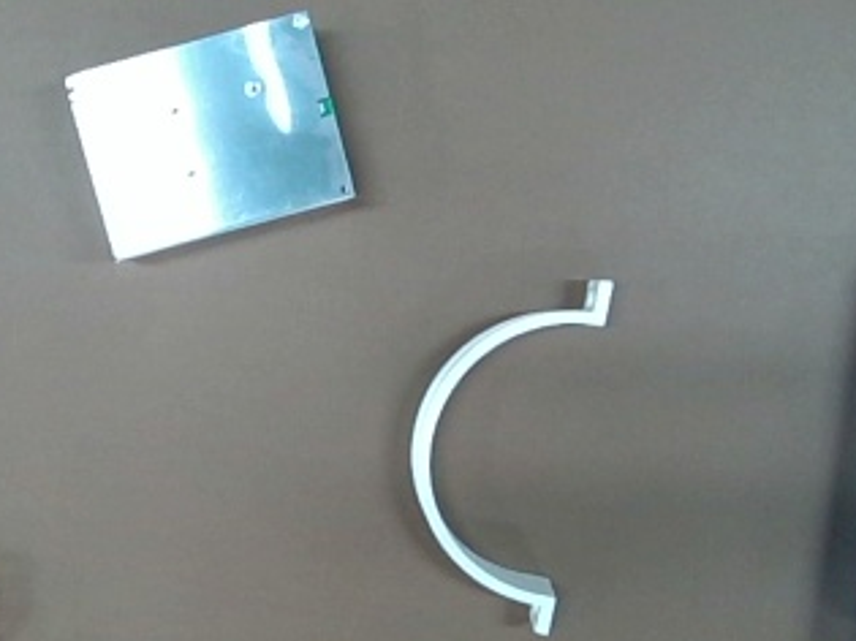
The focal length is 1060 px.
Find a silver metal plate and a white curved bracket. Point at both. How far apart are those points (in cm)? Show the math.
Silver metal plate: pixel (207, 134), depth ≈ 54.6 cm
White curved bracket: pixel (517, 588), depth ≈ 58.3 cm
Gap in the image plane ≈ 29.6 cm
Depth gap = 58.3 − 54.6 = 3.7 cm
Total distance = √(gap in the image plane² + depth gap²) = √(29.6² + 3.7²) = 29.8 cm
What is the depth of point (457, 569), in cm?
60.8
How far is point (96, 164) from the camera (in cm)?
54.7
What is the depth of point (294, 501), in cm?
60.4
